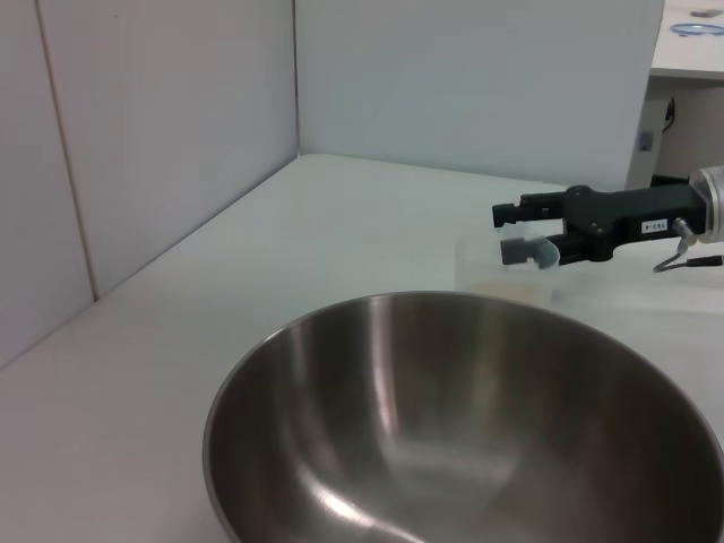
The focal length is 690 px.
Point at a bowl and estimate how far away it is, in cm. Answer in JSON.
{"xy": [453, 429], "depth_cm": 41.1}
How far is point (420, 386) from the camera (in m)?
0.414
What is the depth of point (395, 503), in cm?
37.4
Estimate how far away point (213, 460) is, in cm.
28.3
